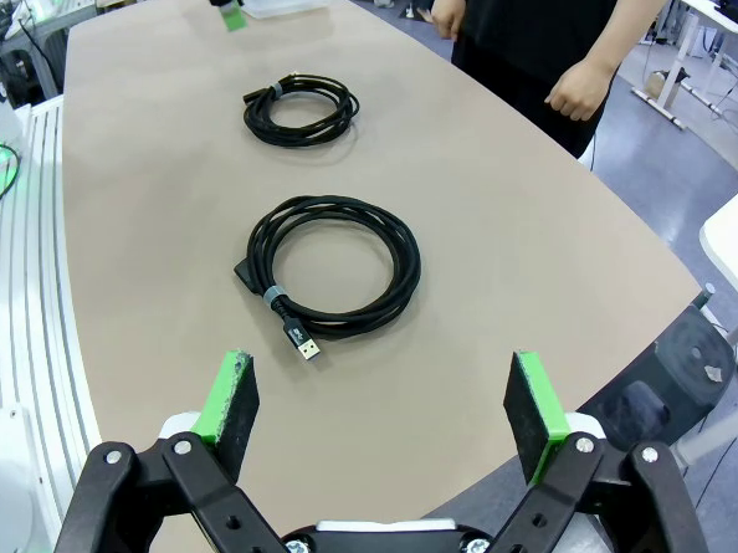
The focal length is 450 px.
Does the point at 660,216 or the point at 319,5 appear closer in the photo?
the point at 319,5

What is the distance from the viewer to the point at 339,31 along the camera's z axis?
721 mm

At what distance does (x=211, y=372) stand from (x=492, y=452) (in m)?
0.223

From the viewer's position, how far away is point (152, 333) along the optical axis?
13.59 inches

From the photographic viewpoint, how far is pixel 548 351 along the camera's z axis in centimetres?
36.2

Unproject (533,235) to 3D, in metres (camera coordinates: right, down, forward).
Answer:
(0.170, -0.043, 0.442)

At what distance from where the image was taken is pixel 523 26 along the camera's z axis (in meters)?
0.749

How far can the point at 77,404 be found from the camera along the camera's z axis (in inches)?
17.24

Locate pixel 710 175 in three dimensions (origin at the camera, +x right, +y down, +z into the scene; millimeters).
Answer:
(2145, -648, 2189)

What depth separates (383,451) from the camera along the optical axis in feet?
0.993

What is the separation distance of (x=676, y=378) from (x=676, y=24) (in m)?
5.194

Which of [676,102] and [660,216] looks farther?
[676,102]

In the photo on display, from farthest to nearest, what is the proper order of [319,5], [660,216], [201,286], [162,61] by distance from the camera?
[660,216] > [319,5] > [162,61] > [201,286]

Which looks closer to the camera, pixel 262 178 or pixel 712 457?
pixel 262 178

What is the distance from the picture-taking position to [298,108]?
1.817 ft

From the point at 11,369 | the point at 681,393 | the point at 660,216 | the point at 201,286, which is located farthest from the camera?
the point at 660,216

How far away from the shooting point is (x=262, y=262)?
0.378m

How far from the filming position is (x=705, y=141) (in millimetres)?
2461

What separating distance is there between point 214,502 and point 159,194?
1.443ft

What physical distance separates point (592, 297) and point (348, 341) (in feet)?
0.785

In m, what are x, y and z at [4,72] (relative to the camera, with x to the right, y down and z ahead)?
(-1.934, -1.108, 1.626)

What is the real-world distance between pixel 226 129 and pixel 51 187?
0.421m

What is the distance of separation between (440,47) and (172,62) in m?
2.521
